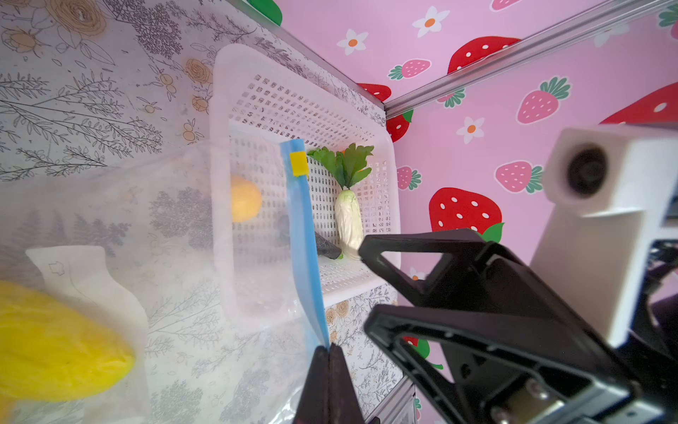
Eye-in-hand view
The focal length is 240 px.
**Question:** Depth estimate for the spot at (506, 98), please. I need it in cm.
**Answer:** 55.0 cm

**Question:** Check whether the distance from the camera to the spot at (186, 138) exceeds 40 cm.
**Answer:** no

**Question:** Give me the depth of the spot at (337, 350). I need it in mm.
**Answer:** 86 mm

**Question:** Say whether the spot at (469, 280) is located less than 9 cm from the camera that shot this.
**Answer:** no

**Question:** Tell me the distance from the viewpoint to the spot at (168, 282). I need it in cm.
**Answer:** 26.6 cm

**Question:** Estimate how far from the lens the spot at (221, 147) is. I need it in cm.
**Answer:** 21.5 cm

